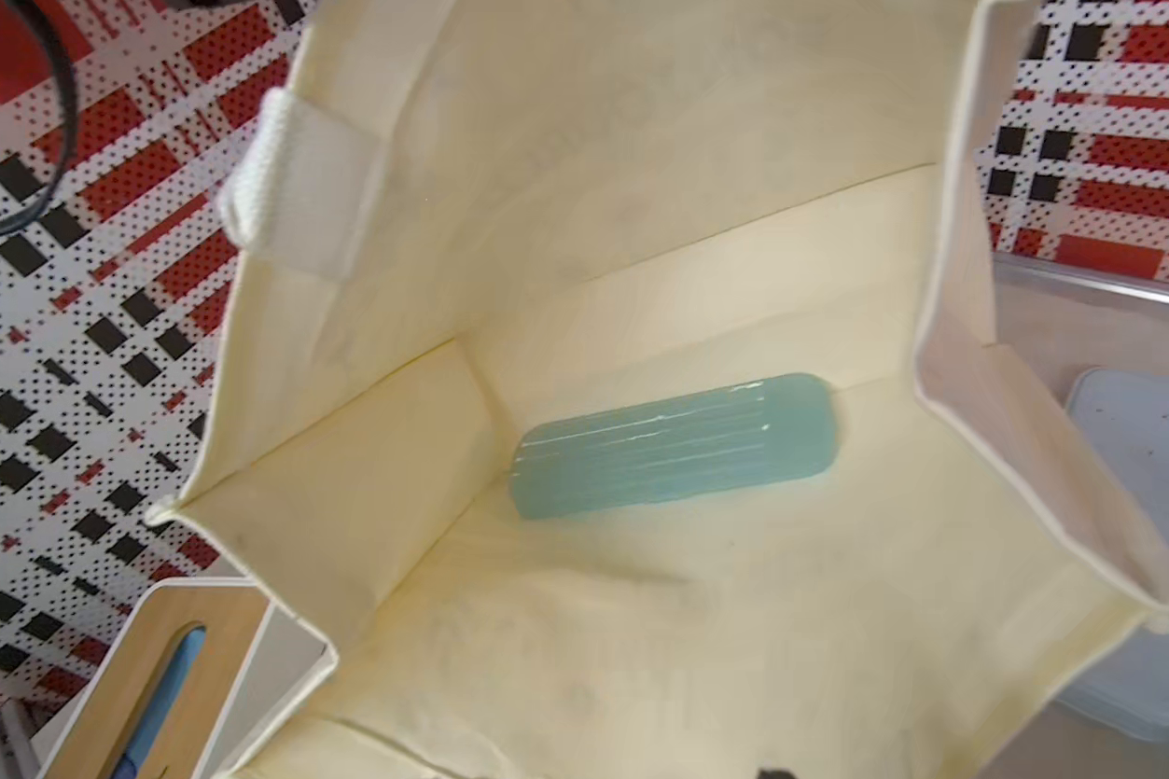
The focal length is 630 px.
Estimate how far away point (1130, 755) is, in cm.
30.2
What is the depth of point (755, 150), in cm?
26.2
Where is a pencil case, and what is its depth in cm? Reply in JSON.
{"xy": [673, 443], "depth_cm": 33.9}
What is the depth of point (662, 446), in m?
0.341
